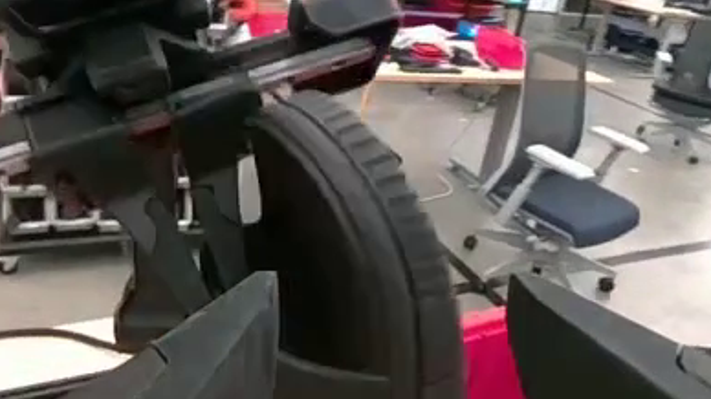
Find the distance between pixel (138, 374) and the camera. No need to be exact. 7 cm.
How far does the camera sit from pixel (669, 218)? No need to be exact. 342 cm.
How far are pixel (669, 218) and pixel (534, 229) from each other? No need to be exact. 143 cm.
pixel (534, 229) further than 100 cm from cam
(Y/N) Y.
